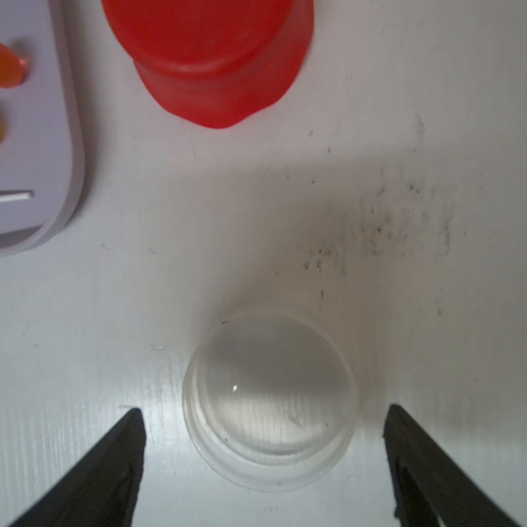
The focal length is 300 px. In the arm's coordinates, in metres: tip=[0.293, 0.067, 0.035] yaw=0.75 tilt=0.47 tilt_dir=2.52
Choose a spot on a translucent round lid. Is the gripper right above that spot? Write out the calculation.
Translucent round lid: at (269, 387)
Going straight down, the gripper lands at: (266, 389)
Offset right in the image ≈ 0.002 m
Offset up in the image ≈ 0.001 m
Image right, in the arm's axes = (cos(yaw), sin(yaw)) = (cos(0.75), sin(0.75)) = (0.732, 0.682)
Image up, in the arm's axes = (-sin(yaw), cos(yaw)) = (-0.682, 0.732)
Move = offset right × image right + offset up × image up = 0.002 × (0.732, 0.682) + 0.001 × (-0.682, 0.732) = (0.001, 0.002) m
Target = tip + move = (0.293, 0.067) + (0.001, 0.002) = (0.294, 0.069) m
Length of the move = √(0.001² + 0.002²) = 0.002 m
Lined up (within 0.02 m)? 0.002 < 0.02, so yes
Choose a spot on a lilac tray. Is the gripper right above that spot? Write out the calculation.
Lilac tray: at (35, 160)
Going straight down, the gripper lands at: (266, 389)
Offset right in the image ≈ -0.099 m
Offset up in the image ≈ 0.089 m
Image right, in the arm's axes = (cos(yaw), sin(yaw)) = (cos(0.75), sin(0.75)) = (0.732, 0.682)
Image up, in the arm's axes = (-sin(yaw), cos(yaw)) = (-0.682, 0.732)
Move = offset right × image right + offset up × image up = -0.099 × (0.732, 0.682) + 0.089 × (-0.682, 0.732) = (-0.133, -0.002) m
Target = tip + move = (0.293, 0.067) + (-0.133, -0.002) = (0.160, 0.065) m
Length of the move = √((-0.133)² + (-0.002)²) = 0.133 m
Lined up (within 0.02 m)? 0.133 ≥ 0.02, so no
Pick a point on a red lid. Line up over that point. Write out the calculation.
Red lid: at (187, 39)
Going straight down, the gripper lands at: (266, 389)
Offset right in the image ≈ -0.022 m
Offset up in the image ≈ 0.113 m
Image right, in the arm's axes = (cos(yaw), sin(yaw)) = (cos(0.75), sin(0.75)) = (0.732, 0.682)
Image up, in the arm's axes = (-sin(yaw), cos(yaw)) = (-0.682, 0.732)
Move = offset right × image right + offset up × image up = -0.022 × (0.732, 0.682) + 0.113 × (-0.682, 0.732) = (-0.093, 0.068) m
Target = tip + move = (0.293, 0.067) + (-0.093, 0.068) = (0.200, 0.135) m
Length of the move = √((-0.093)² + 0.068²) = 0.115 m
Lined up already (within 0.02 m)? 0.115 ≥ 0.02, so no
